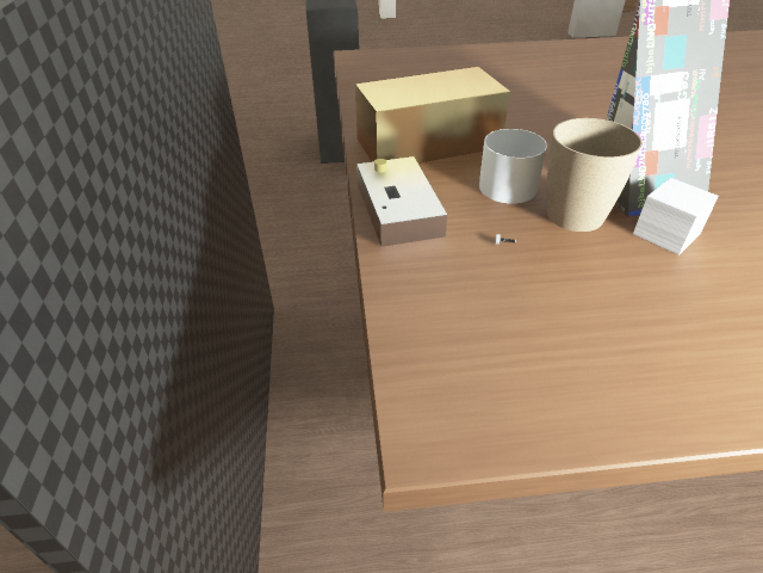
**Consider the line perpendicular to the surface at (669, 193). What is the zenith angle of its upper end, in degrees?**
0

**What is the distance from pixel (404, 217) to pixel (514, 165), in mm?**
134

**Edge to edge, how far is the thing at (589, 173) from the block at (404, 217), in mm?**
109

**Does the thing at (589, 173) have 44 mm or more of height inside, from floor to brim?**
yes

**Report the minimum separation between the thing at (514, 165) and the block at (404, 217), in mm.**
65

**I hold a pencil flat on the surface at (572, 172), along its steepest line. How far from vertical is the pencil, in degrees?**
4

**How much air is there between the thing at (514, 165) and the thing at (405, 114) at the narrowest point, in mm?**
53

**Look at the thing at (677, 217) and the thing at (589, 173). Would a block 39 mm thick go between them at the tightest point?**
no

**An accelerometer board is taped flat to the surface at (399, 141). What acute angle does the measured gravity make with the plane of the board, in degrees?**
0

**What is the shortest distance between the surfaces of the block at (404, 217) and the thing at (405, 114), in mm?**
26

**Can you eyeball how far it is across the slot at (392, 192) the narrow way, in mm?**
12

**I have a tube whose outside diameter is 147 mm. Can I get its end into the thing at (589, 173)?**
no

